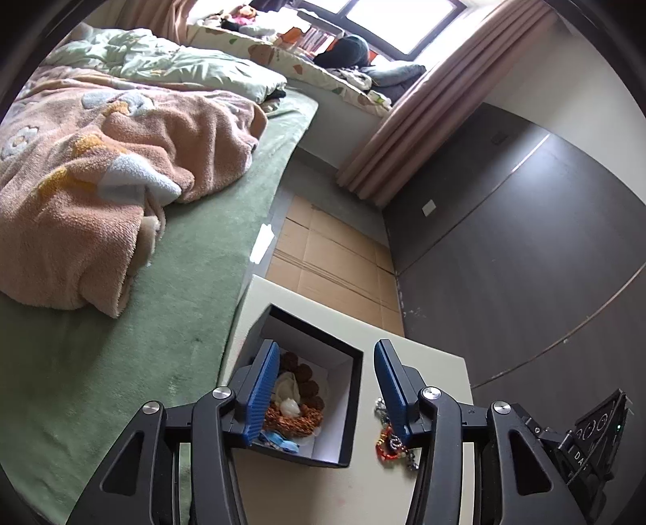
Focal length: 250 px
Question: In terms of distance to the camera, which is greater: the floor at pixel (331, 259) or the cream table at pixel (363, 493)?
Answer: floor

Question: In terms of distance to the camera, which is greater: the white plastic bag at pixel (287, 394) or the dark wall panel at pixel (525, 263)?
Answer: dark wall panel

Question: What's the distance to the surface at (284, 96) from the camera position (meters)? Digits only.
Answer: 0.693

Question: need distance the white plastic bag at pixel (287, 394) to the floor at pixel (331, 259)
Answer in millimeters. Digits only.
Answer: 971

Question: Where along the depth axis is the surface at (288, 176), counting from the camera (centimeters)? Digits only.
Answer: 139.8

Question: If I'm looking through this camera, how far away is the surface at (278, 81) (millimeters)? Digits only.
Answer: 631

